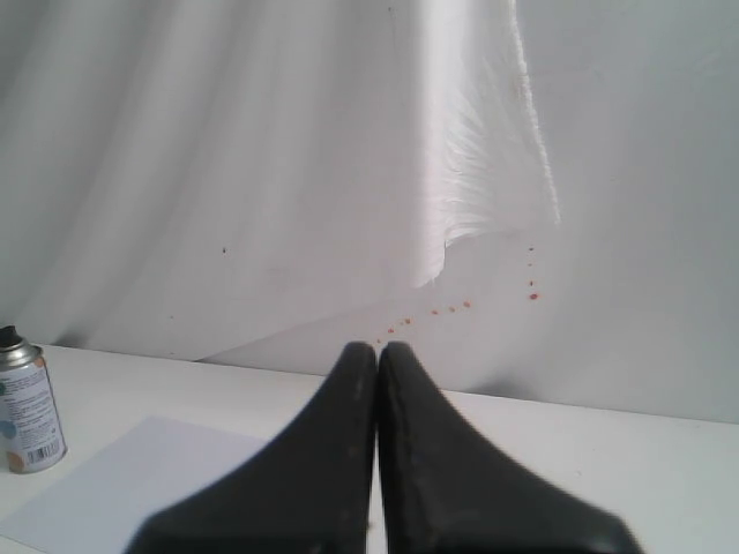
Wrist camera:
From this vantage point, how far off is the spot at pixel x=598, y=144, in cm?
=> 61.4 cm or so.
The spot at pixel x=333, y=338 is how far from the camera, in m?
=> It's about 0.791 m away.
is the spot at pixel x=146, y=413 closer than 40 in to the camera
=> yep
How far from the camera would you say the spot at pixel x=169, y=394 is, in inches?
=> It's roughly 31.0 in from the lens.
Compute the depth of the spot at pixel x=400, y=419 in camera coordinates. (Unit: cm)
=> I'd estimate 8.4 cm.
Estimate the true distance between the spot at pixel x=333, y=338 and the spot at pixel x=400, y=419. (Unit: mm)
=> Best guess: 715 mm.
